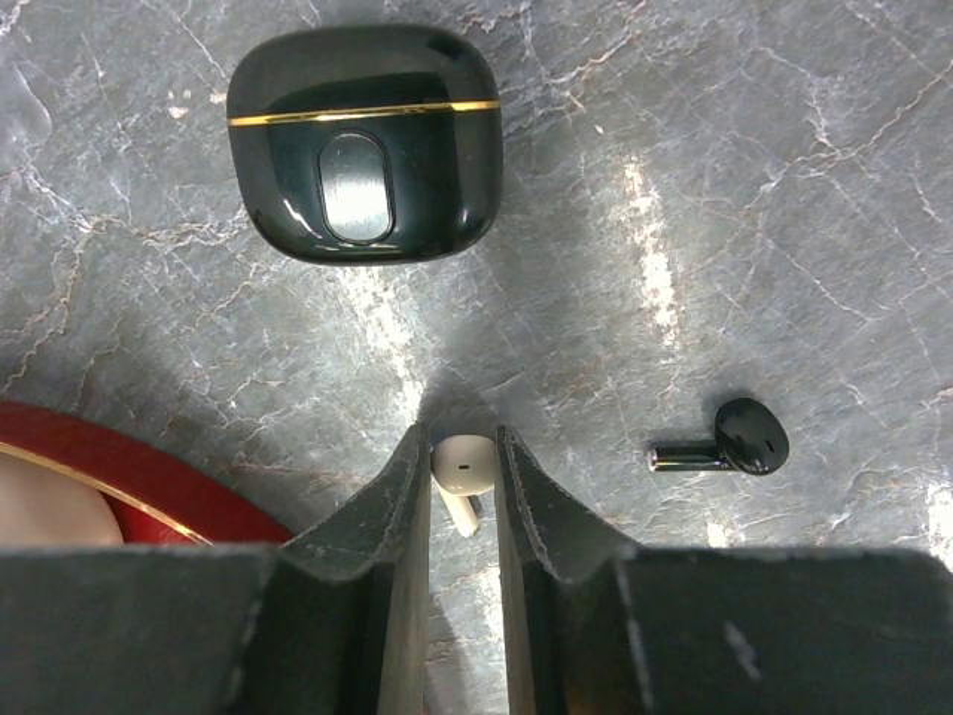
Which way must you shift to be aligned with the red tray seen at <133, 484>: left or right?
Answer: left
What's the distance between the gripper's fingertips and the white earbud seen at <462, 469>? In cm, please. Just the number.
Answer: 0.8
